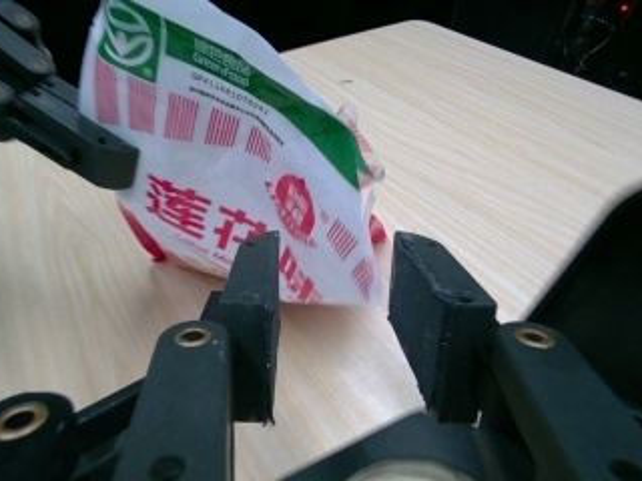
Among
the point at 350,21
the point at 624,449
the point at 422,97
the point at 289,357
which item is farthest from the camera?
the point at 350,21

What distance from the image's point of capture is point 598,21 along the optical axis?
64.60 inches

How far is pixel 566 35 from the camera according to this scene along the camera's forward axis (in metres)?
1.530

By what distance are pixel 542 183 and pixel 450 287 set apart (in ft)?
1.035

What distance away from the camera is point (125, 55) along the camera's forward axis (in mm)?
134

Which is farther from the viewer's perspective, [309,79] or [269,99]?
[309,79]

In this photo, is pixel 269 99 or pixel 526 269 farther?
pixel 526 269

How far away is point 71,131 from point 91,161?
0.038 feet

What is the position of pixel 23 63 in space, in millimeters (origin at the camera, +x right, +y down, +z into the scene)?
(-104, -62, 146)

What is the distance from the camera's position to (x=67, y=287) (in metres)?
0.264

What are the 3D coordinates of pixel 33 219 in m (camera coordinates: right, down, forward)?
(-0.212, -0.015, 0.308)

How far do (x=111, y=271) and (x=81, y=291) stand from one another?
2.1 cm

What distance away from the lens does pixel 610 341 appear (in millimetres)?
104

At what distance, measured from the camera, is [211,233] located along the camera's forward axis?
0.171 m

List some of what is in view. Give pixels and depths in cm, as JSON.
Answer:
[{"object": "bag", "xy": [225, 171], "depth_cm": 15.5}]

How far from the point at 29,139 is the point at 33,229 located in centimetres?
19.0

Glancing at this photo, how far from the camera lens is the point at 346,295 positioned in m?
0.178

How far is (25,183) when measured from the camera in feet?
1.113
